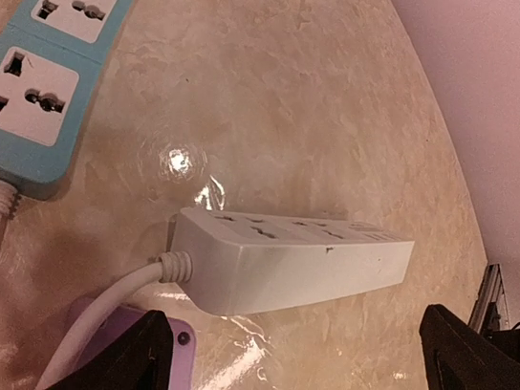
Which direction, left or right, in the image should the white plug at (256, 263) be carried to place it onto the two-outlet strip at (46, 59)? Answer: Left.
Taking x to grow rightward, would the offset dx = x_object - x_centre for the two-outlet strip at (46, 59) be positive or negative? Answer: Negative.
